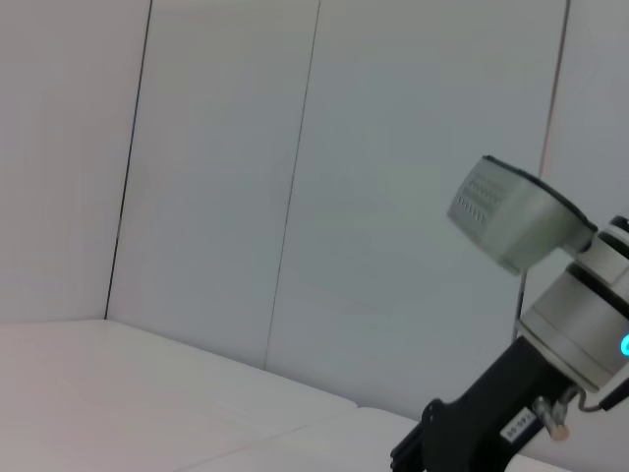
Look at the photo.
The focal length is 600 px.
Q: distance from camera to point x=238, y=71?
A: 106.4 cm
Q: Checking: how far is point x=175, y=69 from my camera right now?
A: 113.8 cm
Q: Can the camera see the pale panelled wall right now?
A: yes
